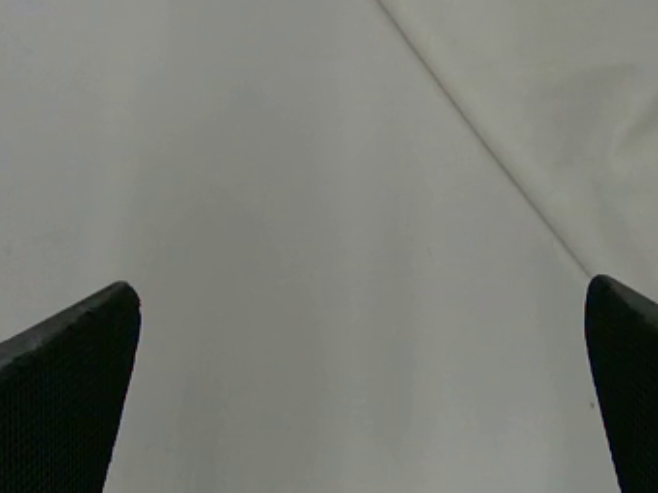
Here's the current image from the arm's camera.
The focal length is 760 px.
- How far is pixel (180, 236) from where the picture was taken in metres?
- 0.408 m
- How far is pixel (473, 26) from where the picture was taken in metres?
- 0.498 m
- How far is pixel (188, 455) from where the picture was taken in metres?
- 0.385 m
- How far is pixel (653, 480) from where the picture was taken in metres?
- 0.115 m
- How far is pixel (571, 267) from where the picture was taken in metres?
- 0.474 m
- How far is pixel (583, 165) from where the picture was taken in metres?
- 0.495 m
